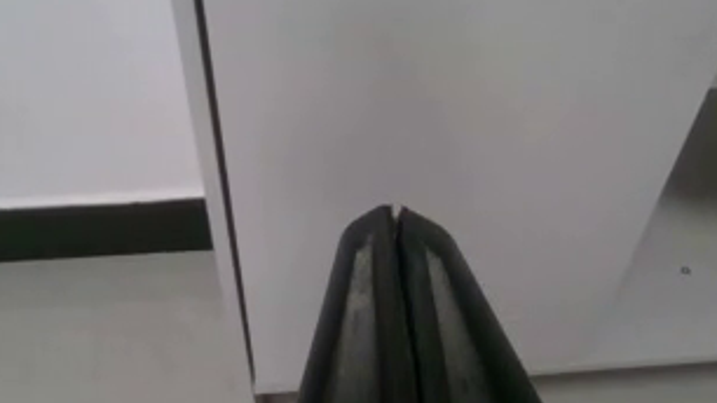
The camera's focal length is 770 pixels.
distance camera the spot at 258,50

27.7 centimeters

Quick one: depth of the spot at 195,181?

60.3 centimeters

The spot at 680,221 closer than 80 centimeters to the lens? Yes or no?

yes

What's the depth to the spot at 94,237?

61.6 centimeters

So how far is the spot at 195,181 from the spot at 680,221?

35.8 centimeters

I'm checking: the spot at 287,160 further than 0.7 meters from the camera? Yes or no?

no

